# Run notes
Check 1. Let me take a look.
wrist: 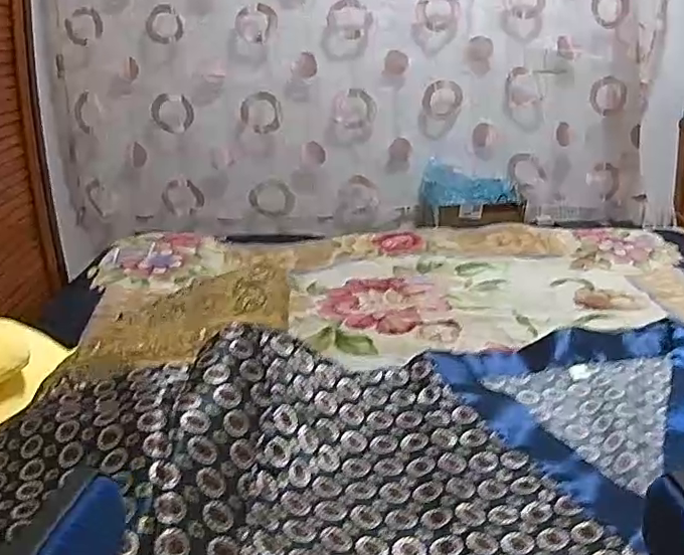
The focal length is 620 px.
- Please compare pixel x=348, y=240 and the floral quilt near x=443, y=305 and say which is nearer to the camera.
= floral quilt near x=443, y=305
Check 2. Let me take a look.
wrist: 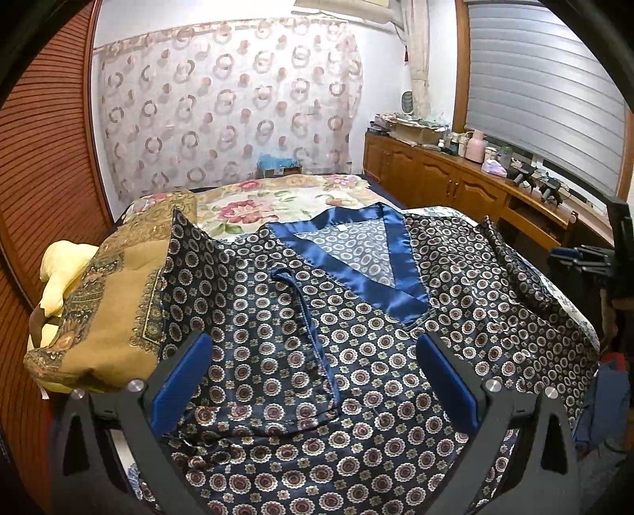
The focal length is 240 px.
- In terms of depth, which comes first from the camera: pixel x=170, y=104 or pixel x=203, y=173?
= pixel x=170, y=104
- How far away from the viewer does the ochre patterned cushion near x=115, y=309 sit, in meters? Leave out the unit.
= 0.14
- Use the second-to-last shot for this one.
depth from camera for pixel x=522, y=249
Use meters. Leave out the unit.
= 1.49
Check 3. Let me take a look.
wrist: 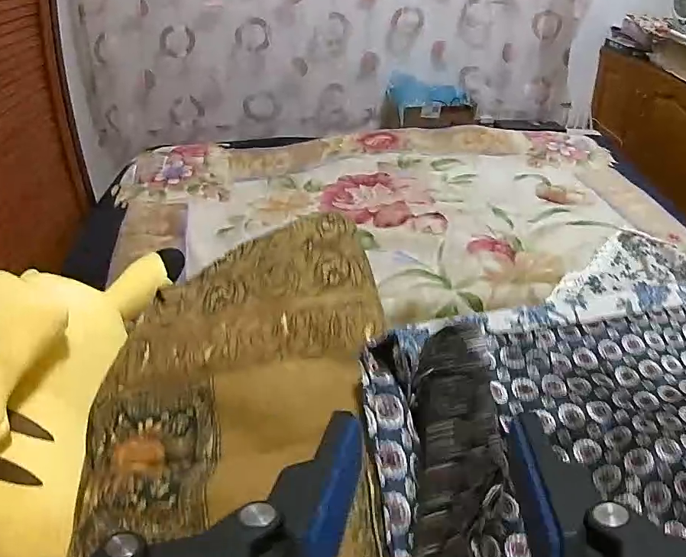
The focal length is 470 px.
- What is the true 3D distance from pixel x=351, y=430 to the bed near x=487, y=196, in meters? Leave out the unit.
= 1.04
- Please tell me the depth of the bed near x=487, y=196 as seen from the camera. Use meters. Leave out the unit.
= 1.06
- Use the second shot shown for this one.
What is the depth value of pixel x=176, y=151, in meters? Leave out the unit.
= 1.59
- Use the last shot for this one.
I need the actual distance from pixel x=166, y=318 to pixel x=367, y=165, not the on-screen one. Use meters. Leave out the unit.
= 1.01
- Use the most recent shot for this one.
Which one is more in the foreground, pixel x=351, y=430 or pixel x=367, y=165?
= pixel x=351, y=430
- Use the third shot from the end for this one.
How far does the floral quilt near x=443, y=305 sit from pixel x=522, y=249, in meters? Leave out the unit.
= 0.38
